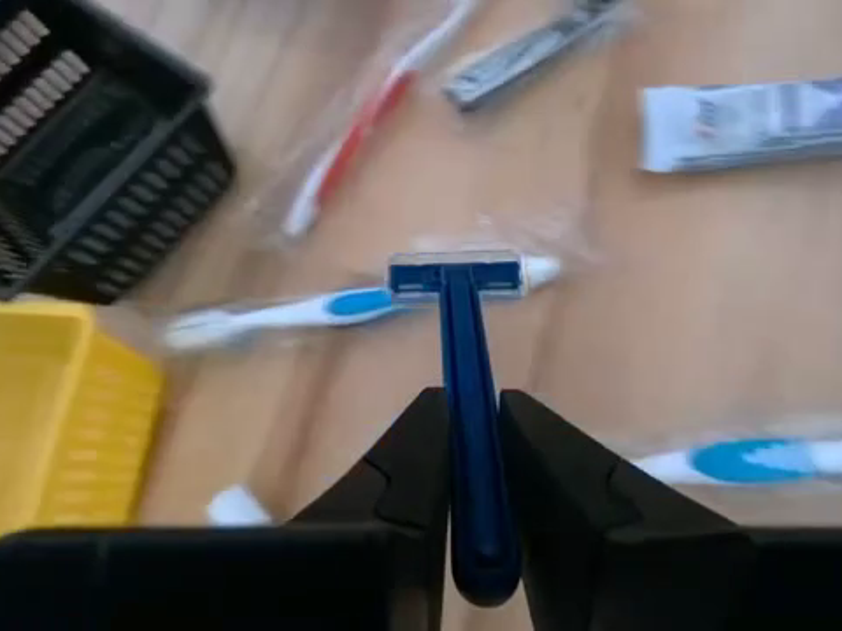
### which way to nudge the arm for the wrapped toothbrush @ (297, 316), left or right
left

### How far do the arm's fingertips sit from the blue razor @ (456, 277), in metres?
0.046 metres

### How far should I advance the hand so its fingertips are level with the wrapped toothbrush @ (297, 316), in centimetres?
11.3 centimetres

